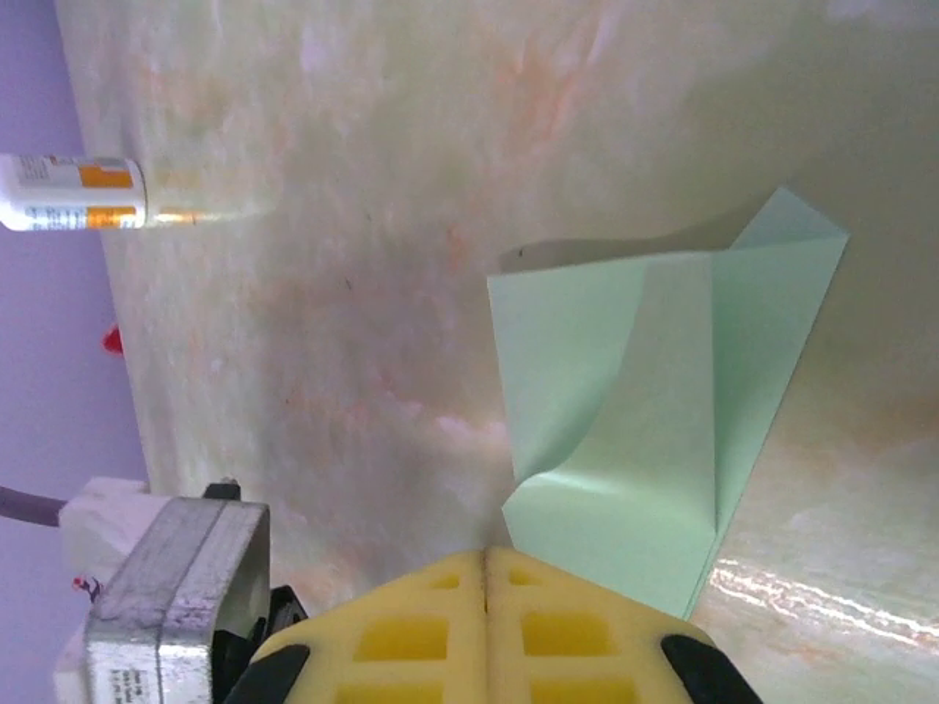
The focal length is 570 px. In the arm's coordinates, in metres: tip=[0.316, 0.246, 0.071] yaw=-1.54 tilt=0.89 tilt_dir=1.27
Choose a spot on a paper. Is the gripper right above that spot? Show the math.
Paper: pixel (647, 367)
Going straight down, the gripper lands at: (675, 480)
Error right in the picture ≈ -0.007 m
Error up in the picture ≈ 0.025 m
Picture right, in the arm's axes = (cos(yaw), sin(yaw)) = (cos(-1.54), sin(-1.54)) = (0.031, -1.000)
Picture up, in the arm's axes = (-sin(yaw), cos(yaw)) = (1.000, 0.031)
Move = error right × picture right + error up × picture up = -0.007 × (0.031, -1.000) + 0.025 × (1.000, 0.031) = (0.025, 0.008) m
Target = tip + move = (0.316, 0.246) + (0.025, 0.008) = (0.341, 0.254) m
Distance to move = √(0.025² + 0.008²) = 0.026 m
Lined up (within 0.02 m)? 0.026 ≥ 0.02, so no
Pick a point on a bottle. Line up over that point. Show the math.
Bottle: pixel (47, 191)
Going straight down, the gripper lands at: (675, 480)
Error right in the picture ≈ -0.421 m
Error up in the picture ≈ 0.102 m
Picture right, in the arm's axes = (cos(yaw), sin(yaw)) = (cos(-1.54), sin(-1.54)) = (0.031, -1.000)
Picture up, in the arm's axes = (-sin(yaw), cos(yaw)) = (1.000, 0.031)
Move = error right × picture right + error up × picture up = -0.421 × (0.031, -1.000) + 0.102 × (1.000, 0.031) = (0.089, 0.424) m
Target = tip + move = (0.316, 0.246) + (0.089, 0.424) = (0.405, 0.670) m
Distance to move = √(0.089² + 0.424²) = 0.433 m
Lined up to begin with (within 0.02 m)? 0.433 ≥ 0.02, so no
